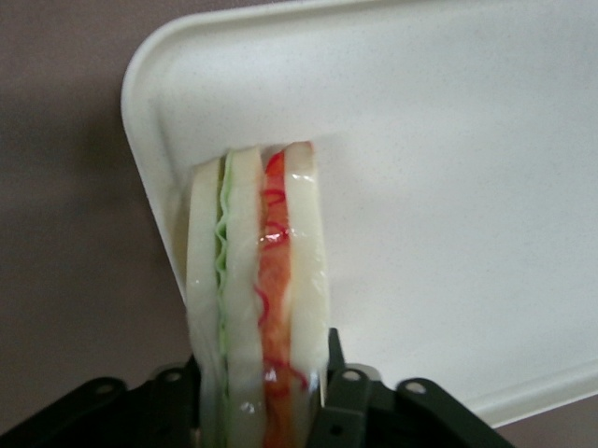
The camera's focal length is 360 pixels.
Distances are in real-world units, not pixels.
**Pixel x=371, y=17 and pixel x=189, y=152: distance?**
approximately 9.1 centimeters

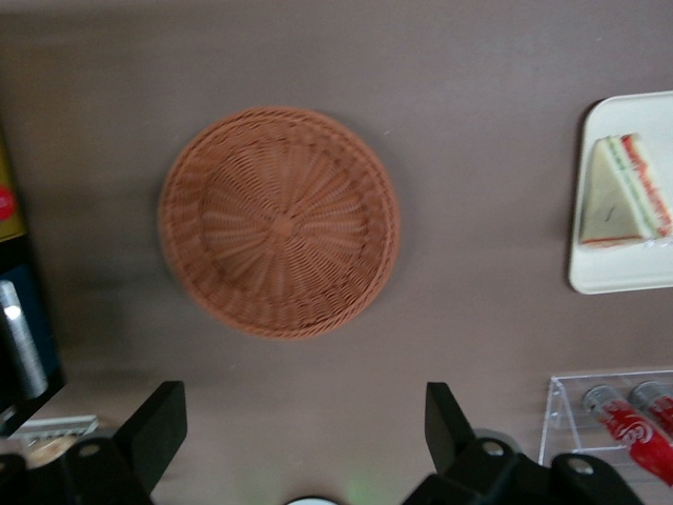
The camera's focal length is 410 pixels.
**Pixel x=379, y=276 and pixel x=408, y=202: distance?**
approximately 10.9 centimeters

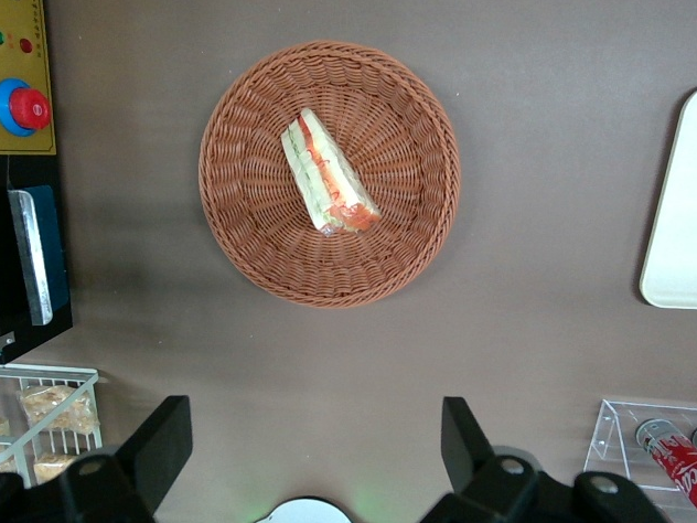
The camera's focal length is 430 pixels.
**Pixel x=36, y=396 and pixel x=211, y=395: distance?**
approximately 24.5 centimeters

